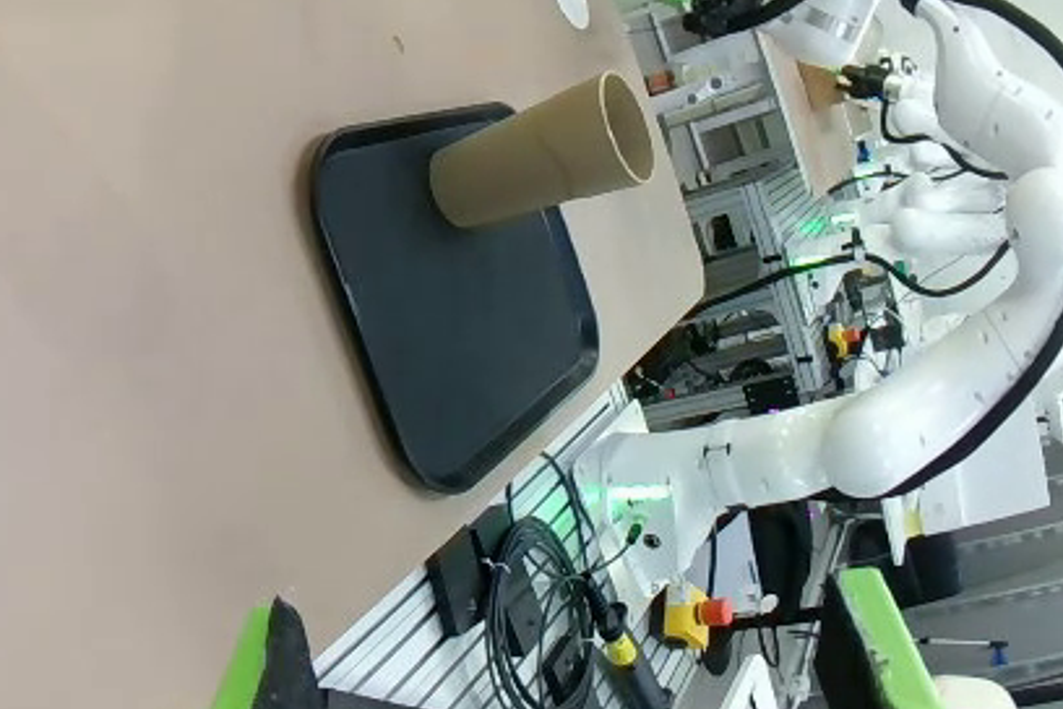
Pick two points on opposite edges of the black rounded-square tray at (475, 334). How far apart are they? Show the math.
True size ~ 26.6 cm
Edges: (402, 120), (516, 445)
Size in the image = sqrt((516 - 402)**2 + (445 - 120)**2) = 344 px
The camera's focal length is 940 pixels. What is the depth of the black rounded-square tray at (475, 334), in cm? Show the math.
Distance from the camera = focal length * true size / size in the image = 940 * 26.6 / 344 = 72.7 cm
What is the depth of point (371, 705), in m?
0.731
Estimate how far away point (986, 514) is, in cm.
224.8
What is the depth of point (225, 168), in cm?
54.2
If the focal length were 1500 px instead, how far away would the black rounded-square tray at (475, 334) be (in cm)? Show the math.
Distance from the camera = focal length * true size / size in the image = 1500 * 26.6 / 344 = 116.0 cm
